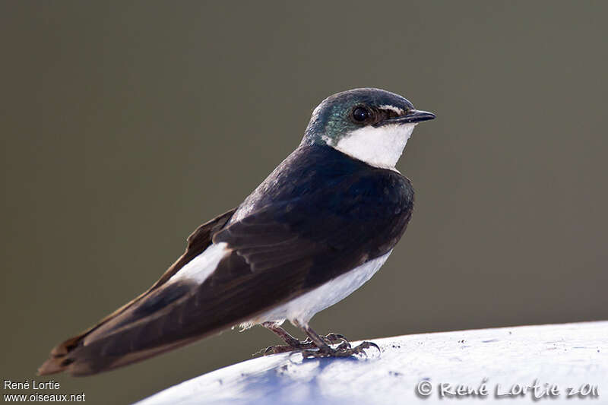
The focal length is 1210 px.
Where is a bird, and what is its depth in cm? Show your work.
Position in the image: (278, 245)
Edge pixels: (38, 373), (433, 118)
Size in pixels = sqrt((433 - 38)^2 + (373 - 118)^2) = 470 px
Physical size: about 12.3 cm
Depth = focal length * physical size / size in pixels = 1210 * 12.3 / 470 = 31.7 cm
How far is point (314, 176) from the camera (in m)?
0.334
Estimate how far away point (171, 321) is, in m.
0.283
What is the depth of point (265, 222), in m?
0.316
